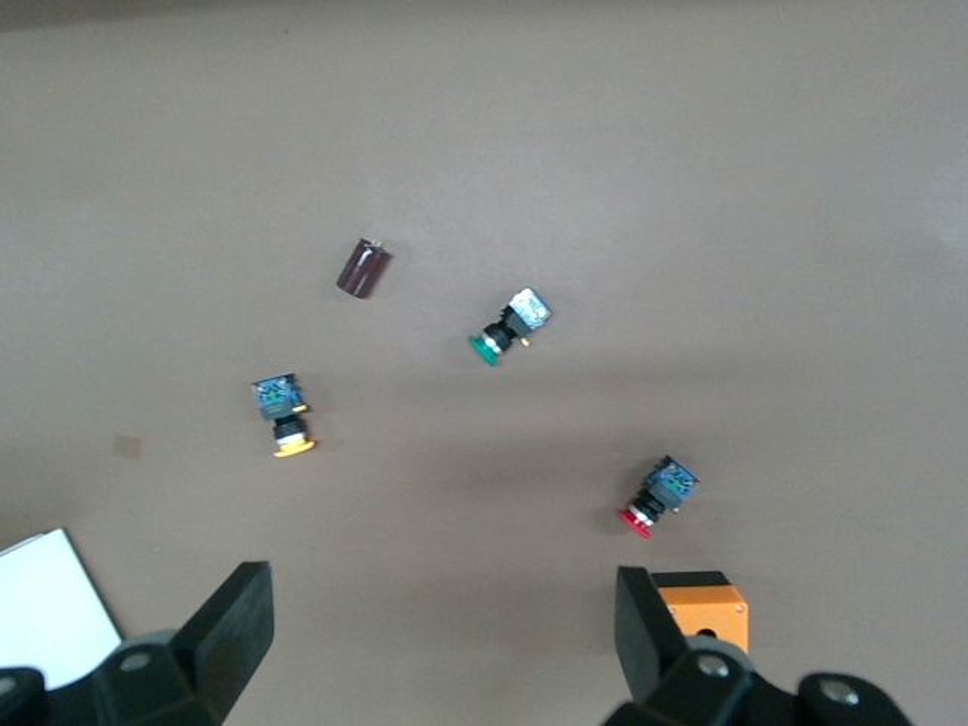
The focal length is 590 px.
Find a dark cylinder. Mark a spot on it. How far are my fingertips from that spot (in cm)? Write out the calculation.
Where the fingertips would meet: pixel (449, 578), depth ≈ 16.4 cm
Dark cylinder: pixel (368, 260), depth ≈ 54.9 cm
Forward = object depth − fingertip depth = 54.9 − 16.4 = 38.5 cm
Right of the fingertips ≈ -10.1 cm
Down from the fingertips ≈ -15.8 cm
Distance = √(forward² + right² + down²) = √(38.5² + (-10.1)² + (-15.8)²) = 42.8 cm
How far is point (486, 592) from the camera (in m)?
0.61
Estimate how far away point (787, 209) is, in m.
0.55
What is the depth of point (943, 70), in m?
0.53
